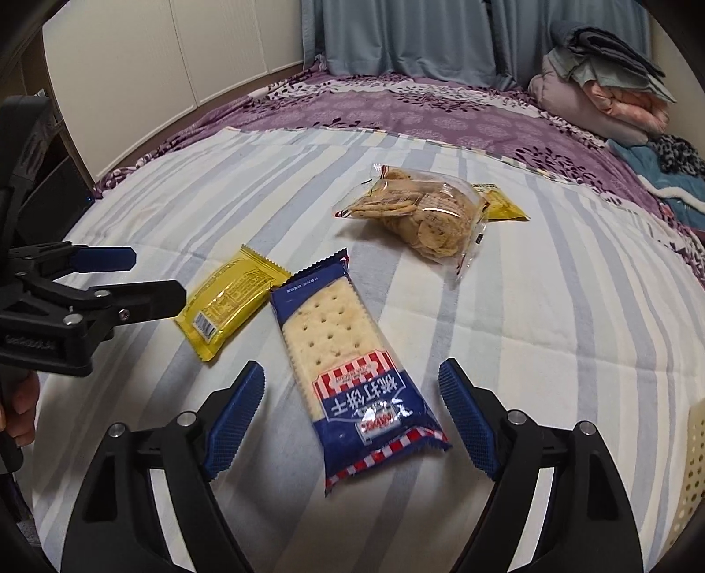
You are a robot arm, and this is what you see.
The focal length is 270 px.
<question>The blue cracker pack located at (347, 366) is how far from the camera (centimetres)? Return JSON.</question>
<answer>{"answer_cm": 11.7}</answer>
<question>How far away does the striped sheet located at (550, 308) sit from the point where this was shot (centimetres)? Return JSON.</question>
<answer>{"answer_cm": 14.4}</answer>
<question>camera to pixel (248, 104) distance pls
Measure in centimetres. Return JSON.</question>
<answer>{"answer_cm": 79.7}</answer>
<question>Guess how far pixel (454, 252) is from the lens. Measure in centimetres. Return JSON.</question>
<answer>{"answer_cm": 16.9}</answer>
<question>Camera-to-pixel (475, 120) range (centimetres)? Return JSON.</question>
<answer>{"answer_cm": 59.4}</answer>
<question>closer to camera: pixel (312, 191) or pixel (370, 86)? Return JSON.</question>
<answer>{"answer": "pixel (312, 191)"}</answer>
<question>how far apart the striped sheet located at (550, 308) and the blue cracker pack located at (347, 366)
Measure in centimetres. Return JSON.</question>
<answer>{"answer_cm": 13.8}</answer>
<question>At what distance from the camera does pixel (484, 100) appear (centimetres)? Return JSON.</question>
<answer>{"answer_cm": 74.5}</answer>
